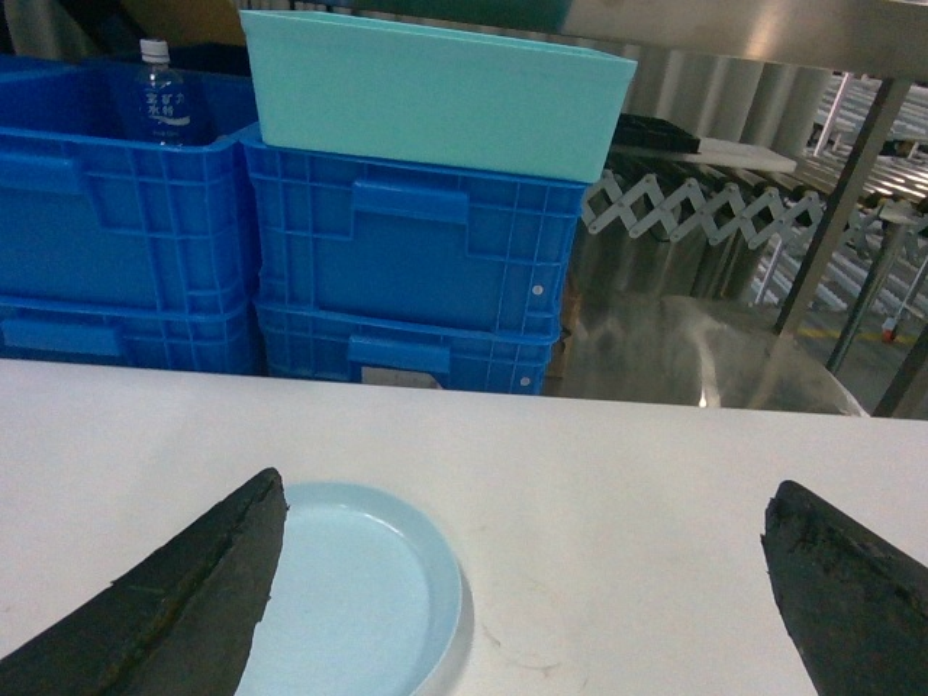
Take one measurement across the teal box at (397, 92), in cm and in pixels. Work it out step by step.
Actual span: about 29.8 cm
Edge pixels: (252, 74), (616, 119)
Span in pixels = sqrt((616 - 252)^2 + (119 - 74)^2) = 367 px
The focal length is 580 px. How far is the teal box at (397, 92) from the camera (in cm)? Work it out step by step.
Depth = focal length * actual span / span in pixels = 580 * 29.8 / 367 = 47.1 cm
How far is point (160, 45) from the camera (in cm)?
72.3
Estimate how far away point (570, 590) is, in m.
0.389
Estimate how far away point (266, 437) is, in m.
0.489
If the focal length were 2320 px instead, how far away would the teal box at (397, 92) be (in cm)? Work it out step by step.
Depth = focal length * actual span / span in pixels = 2320 * 29.8 / 367 = 188.4 cm
